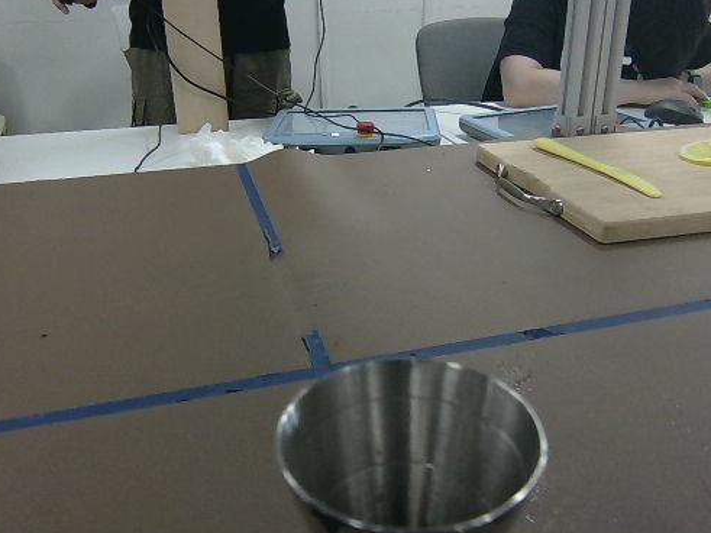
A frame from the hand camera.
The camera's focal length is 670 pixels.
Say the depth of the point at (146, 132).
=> About 1269 mm
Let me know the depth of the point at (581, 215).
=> About 510 mm
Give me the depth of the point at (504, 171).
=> About 622 mm
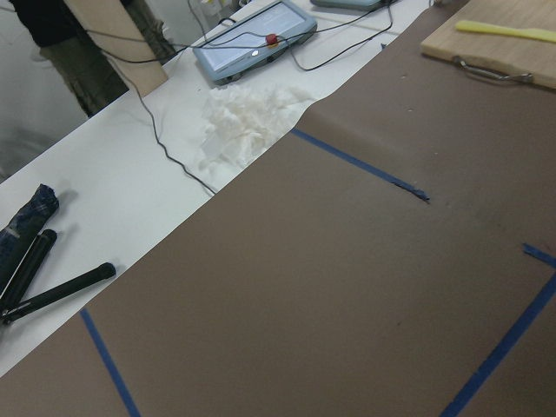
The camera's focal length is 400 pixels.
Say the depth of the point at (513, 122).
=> About 503 mm
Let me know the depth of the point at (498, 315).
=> About 373 mm
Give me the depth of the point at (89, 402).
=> About 453 mm
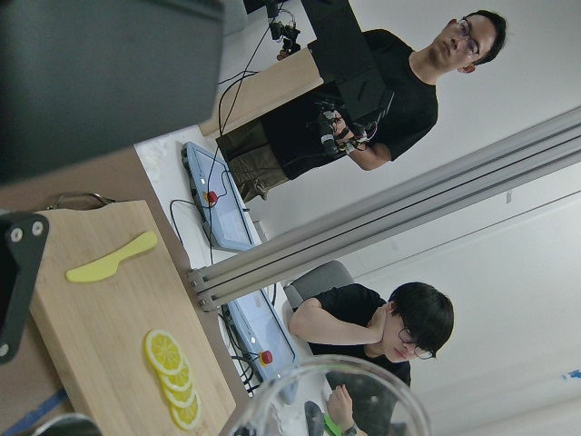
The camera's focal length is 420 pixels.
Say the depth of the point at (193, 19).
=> About 97 mm
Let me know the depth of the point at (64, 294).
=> About 408 mm
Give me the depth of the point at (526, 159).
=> About 543 mm
